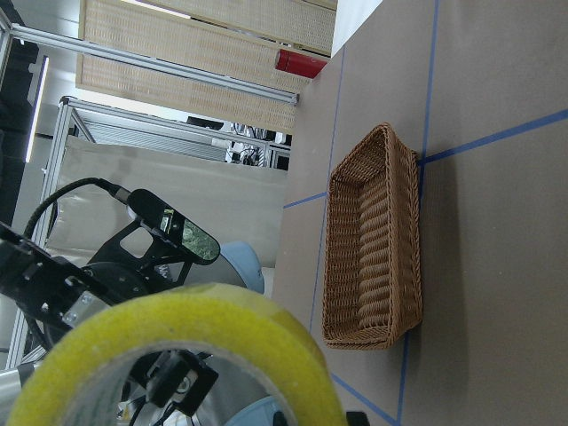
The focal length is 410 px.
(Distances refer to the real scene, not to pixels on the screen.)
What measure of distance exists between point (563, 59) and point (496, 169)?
133mm

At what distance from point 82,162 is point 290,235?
1140 mm

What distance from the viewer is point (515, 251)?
17.63 inches

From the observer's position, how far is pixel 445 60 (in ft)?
2.063

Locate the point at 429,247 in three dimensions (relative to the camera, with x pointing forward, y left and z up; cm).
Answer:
(59.6, -21.1, -5.2)

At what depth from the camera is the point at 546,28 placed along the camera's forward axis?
17.78 inches

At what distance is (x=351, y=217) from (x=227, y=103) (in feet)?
4.390

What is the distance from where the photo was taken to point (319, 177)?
43.51 inches

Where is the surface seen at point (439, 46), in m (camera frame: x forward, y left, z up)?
(0.648, -0.246, 0.262)

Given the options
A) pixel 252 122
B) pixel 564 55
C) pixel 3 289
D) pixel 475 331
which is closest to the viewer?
pixel 3 289

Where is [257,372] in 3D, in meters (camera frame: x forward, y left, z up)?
(0.113, 0.007, -0.044)

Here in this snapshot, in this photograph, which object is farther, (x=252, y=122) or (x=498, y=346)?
(x=252, y=122)

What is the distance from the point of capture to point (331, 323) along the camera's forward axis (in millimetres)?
740

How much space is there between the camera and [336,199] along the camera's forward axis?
0.820m

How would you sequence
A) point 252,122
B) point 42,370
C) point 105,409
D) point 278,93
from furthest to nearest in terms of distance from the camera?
point 252,122
point 278,93
point 105,409
point 42,370

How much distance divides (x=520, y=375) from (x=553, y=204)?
0.178 metres

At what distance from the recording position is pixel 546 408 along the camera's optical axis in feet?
1.261

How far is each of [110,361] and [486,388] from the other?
46.6cm

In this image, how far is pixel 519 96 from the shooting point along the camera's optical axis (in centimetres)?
47.4

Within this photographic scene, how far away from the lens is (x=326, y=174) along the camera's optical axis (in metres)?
1.056

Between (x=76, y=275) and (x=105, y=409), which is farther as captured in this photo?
(x=76, y=275)

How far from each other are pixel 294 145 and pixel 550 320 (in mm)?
1096

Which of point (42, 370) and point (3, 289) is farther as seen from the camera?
point (3, 289)
